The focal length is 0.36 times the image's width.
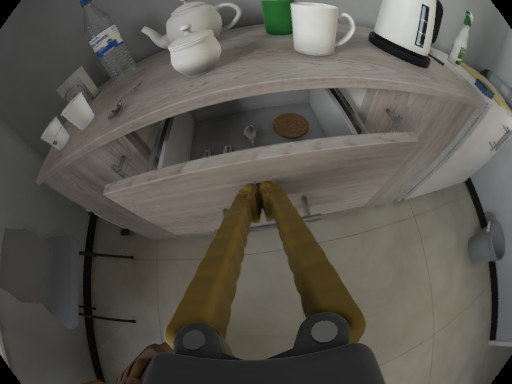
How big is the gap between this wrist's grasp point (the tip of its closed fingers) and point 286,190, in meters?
0.047

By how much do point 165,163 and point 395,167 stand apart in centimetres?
42.1

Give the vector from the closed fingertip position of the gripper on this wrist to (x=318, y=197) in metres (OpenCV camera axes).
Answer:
(0.100, 0.001, 0.063)

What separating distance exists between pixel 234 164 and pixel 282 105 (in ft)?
1.368

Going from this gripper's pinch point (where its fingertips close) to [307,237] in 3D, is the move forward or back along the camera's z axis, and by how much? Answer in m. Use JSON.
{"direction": "back", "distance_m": 0.126}

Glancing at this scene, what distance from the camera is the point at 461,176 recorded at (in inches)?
25.12

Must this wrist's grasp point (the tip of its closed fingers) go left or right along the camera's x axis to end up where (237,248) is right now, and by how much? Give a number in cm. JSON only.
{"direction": "left", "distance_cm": 2.0}

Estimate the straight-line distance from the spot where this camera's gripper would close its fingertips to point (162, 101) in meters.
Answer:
0.215

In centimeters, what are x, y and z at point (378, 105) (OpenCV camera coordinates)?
(23.3, -16.5, 26.6)

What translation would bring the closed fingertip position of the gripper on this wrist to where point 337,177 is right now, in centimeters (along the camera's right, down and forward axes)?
(10.9, -2.9, 0.7)

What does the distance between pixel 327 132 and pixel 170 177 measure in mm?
390

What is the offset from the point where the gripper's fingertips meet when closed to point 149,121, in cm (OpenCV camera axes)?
(-17.6, -12.1, 0.9)

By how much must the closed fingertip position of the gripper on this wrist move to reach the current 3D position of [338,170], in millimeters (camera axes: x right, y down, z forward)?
(103, -37, -10)

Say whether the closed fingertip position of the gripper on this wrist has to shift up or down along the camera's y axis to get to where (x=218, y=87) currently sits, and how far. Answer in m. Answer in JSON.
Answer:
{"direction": "up", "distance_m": 0.156}

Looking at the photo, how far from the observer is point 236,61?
0.263 metres

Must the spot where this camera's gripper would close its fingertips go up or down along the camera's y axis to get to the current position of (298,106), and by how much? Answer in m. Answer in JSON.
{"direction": "up", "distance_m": 0.270}

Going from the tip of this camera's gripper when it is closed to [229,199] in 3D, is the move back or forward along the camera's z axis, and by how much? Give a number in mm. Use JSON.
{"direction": "forward", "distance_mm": 30}

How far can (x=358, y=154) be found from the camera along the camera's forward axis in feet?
0.638

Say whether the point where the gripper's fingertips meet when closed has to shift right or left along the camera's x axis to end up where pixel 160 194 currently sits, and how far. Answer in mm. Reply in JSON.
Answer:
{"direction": "left", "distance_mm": 137}

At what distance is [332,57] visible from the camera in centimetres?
24.1
